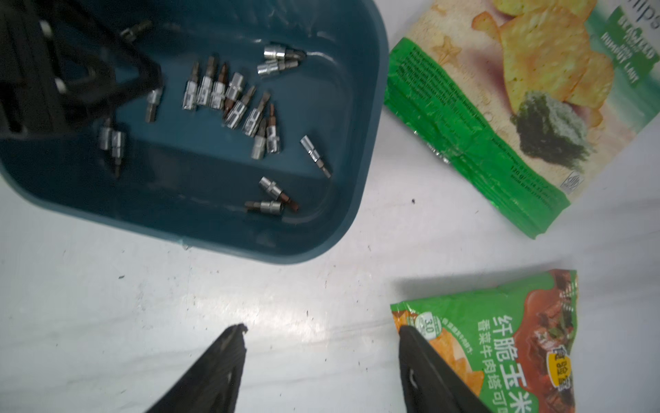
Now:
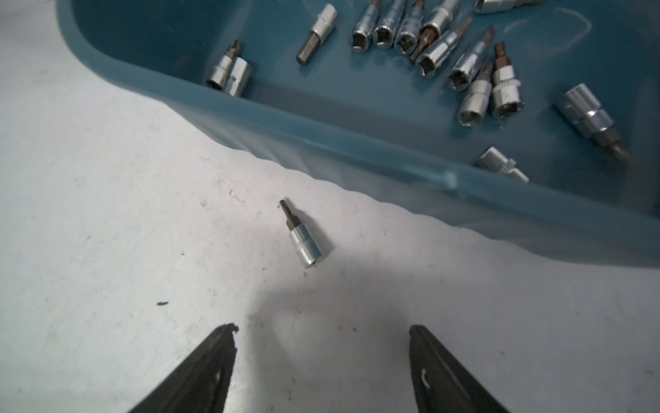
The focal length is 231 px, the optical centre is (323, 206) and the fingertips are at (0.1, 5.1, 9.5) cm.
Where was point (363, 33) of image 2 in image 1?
[188, 100]
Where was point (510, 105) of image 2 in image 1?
[274, 152]
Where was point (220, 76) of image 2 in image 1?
[107, 145]
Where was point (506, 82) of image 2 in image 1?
[272, 138]
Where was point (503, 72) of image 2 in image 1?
[271, 129]
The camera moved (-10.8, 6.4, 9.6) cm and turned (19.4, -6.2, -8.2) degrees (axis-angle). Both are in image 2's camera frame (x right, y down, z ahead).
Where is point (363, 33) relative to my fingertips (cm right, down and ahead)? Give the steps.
In image 1: (188, 100)
Lens distortion: small
Corrected for the turn = (188, 100) rotated by (-19.4, 6.2, 8.2) degrees = (239, 174)
Shift in y = 174 - 33 = 141 px
Pixels from centre = 174 - 206 = -32 px
Depth = (focal length × move down - pixels from centre × move ahead) / shift = (231 × 6.4 - (-32) × 9.6) / 141 = (1478.4 - (-307.2)) / 141 = 1785.6 / 141 = 12.7 cm
Right of the camera ≈ 2.2 cm
Down from the camera ≈ -8.8 cm
Offset = (right, down, depth) - fingertips = (2.2, -8.8, 12.7) - (0.1, 5.1, 9.5) = (2.1, -13.9, 3.2) cm
Between the fingers? no
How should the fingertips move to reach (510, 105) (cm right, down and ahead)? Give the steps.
In image 1: (274, 152)
Lens distortion: small
Corrected for the turn = (274, 152) rotated by (-19.4, 6.2, 8.2) degrees = (303, 227)
Shift in x = 303 - 510 = -207 px
Pixels from centre = 303 - 323 = -20 px
Depth = (focal length × move right - pixels from centre × move ahead) / shift = (231 × (-10.8) - (-20) × 9.6) / (-207) = (-2494.8 - (-192)) / (-207) = -2302.8 / (-207) = 11.1 cm
Right of the camera ≈ 9.1 cm
Down from the camera ≈ -4.5 cm
Offset = (right, down, depth) - fingertips = (9.1, -4.5, 11.1) - (0.1, 5.1, 9.5) = (9.0, -9.6, 1.6) cm
Between the fingers? no
